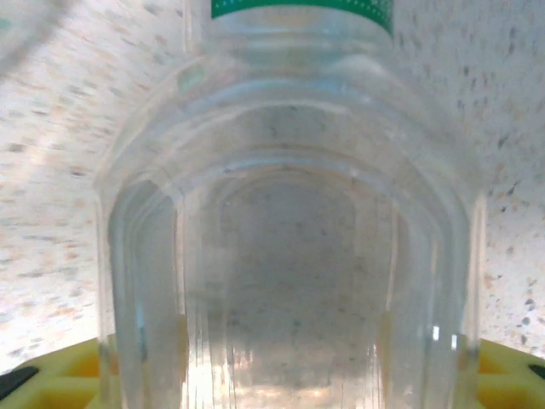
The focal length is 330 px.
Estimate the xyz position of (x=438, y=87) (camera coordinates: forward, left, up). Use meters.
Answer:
(0.116, -0.057, 0.042)

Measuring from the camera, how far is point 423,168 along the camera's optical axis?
0.116 m

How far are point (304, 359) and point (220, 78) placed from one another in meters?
0.103

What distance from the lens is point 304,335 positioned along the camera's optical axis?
0.384 feet

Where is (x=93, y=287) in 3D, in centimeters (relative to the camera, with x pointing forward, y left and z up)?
(12.0, 6.5, -2.9)

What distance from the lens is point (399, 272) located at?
11.6 centimetres

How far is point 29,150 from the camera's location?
0.395 ft

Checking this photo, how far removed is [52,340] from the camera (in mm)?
120

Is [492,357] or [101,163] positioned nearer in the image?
[492,357]

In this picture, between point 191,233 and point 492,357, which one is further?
point 191,233

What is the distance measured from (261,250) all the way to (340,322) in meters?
0.037

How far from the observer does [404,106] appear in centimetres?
11.6

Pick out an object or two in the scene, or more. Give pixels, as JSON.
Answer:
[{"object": "clear green-banded bottle", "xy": [289, 213]}]

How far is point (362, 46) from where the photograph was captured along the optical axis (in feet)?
0.380

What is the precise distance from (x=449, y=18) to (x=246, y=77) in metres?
0.074

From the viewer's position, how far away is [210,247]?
0.118 meters

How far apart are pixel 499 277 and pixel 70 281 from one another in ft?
0.501

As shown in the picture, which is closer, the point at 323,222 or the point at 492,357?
the point at 492,357
